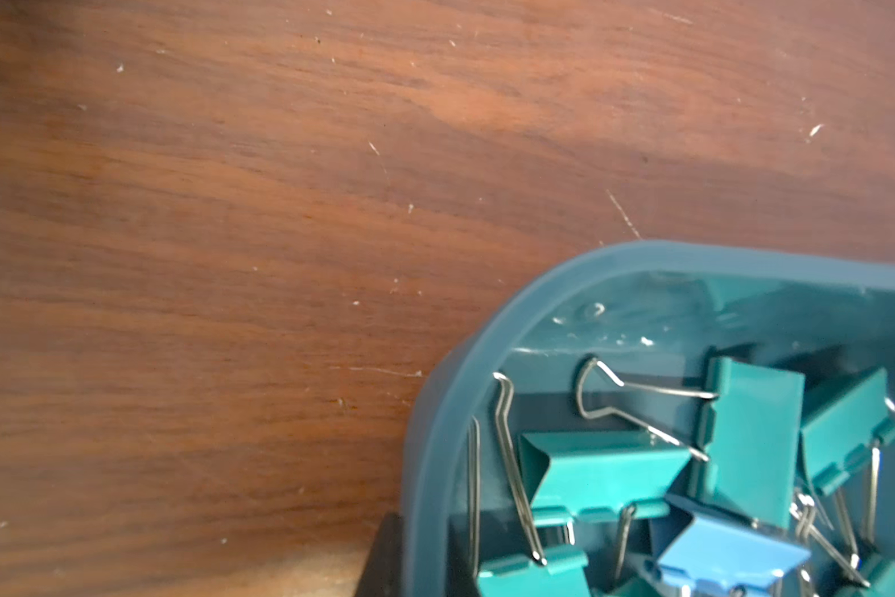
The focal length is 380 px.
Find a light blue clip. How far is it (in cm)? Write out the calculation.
Location: (713, 555)
Edge pixels: (651, 531), (780, 578)
Apparent span = sqrt((780 - 651)^2 + (578 - 531)^2) = 137 px
Actual span: about 5.0 cm
Distance from the camera = focal length * actual span / apparent span = 380 * 5.0 / 137 = 13.9 cm
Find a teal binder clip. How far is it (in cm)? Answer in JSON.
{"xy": [523, 583], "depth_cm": 11.7}
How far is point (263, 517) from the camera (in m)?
0.113
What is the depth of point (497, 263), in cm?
14.0
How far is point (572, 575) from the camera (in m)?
0.121
